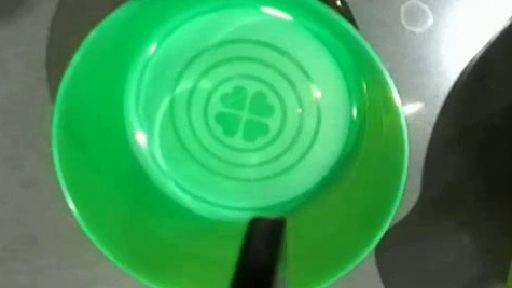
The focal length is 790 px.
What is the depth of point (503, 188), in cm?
33.0
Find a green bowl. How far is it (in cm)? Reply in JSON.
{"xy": [229, 115], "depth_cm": 30.8}
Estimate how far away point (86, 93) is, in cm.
27.4
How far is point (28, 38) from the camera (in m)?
0.303
